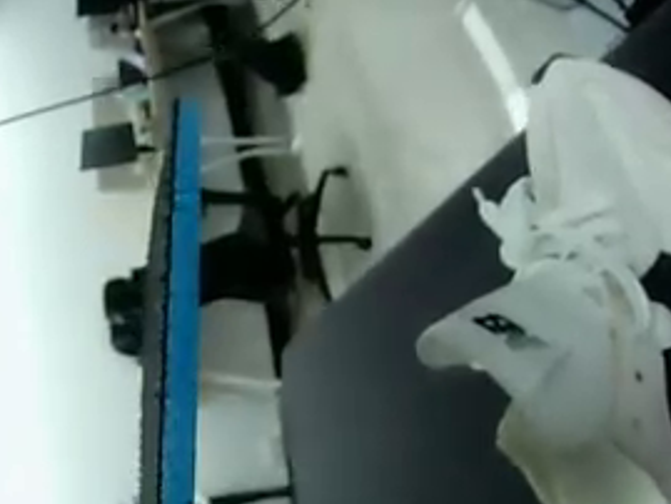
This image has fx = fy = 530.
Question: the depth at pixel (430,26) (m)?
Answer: 1.684 m

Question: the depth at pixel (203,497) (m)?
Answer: 2.780 m

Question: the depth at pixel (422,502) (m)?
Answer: 0.467 m

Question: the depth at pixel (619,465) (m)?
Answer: 0.175 m

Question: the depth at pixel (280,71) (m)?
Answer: 2.783 m

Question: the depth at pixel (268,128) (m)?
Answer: 3.493 m

